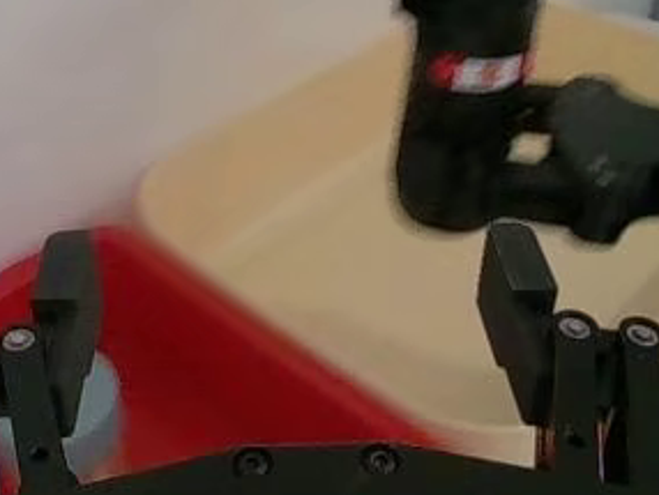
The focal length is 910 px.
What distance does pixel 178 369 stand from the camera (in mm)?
471

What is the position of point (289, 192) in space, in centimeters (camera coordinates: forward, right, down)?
(57.6, -2.6, -3.6)

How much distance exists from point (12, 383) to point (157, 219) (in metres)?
0.35

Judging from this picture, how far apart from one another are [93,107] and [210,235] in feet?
0.40

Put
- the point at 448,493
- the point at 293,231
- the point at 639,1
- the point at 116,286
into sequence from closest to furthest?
the point at 448,493
the point at 116,286
the point at 293,231
the point at 639,1

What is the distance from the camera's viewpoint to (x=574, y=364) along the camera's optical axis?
149mm

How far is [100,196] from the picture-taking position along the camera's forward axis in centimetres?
46.4

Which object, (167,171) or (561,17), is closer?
(167,171)

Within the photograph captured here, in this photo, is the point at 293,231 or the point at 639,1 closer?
the point at 293,231

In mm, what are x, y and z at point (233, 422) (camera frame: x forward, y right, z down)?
(454, -48, 85)

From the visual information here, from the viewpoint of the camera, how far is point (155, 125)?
1.555 feet

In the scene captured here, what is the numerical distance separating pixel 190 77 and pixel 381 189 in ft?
0.57

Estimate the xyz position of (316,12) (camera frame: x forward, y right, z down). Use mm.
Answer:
(544, -8, -144)

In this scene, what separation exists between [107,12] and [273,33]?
0.13 metres

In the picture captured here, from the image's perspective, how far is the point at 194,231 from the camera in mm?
517

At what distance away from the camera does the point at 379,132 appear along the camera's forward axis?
63.6cm

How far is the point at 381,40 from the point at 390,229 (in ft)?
0.43

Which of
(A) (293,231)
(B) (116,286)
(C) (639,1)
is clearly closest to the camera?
(B) (116,286)

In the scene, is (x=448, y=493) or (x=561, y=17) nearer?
(x=448, y=493)

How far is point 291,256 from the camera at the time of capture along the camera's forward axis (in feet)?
1.81

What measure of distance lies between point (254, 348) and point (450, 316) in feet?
0.48

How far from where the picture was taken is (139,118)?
46.2 cm

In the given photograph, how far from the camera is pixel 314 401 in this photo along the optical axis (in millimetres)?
407
